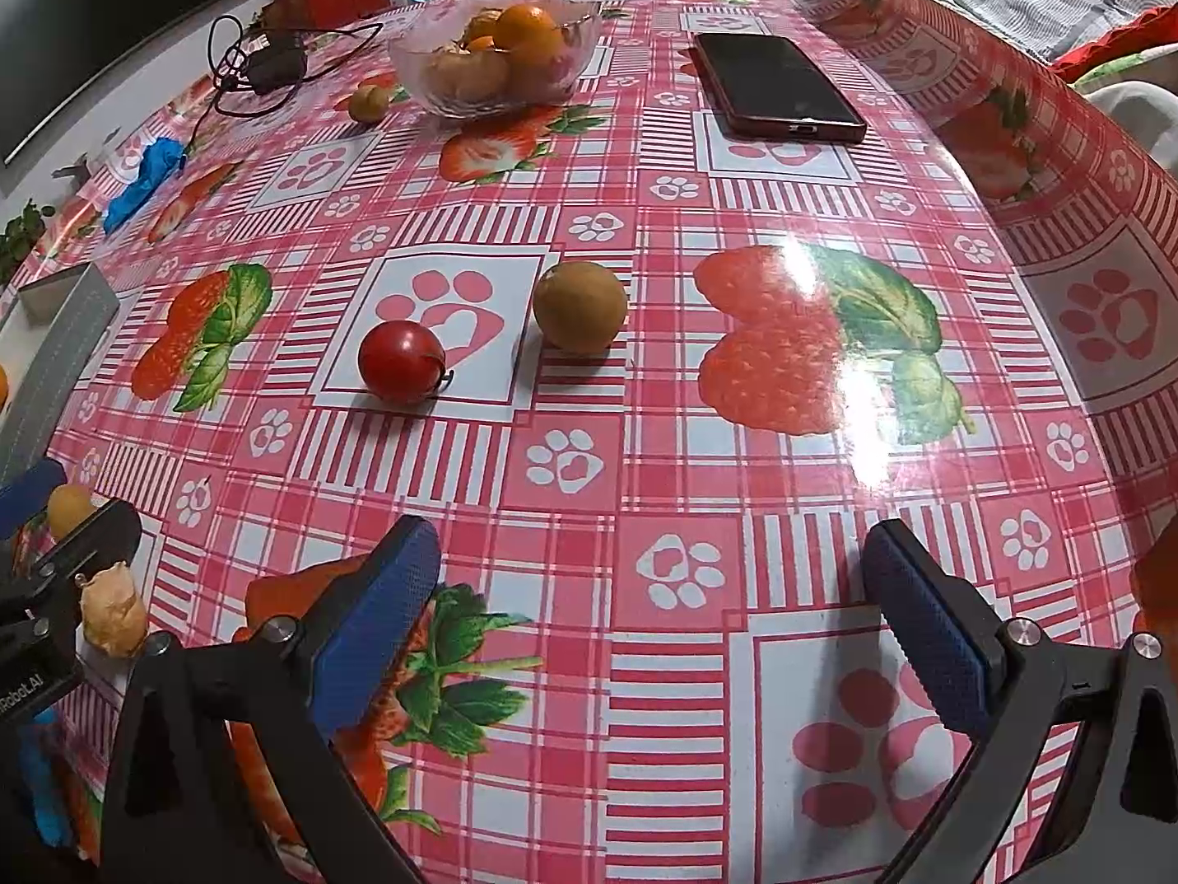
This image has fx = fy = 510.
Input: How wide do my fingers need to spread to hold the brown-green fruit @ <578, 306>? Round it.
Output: 3 centimeters
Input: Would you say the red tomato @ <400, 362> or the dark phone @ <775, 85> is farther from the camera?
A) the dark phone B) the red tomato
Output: A
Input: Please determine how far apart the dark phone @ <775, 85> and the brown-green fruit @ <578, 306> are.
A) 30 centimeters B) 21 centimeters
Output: B
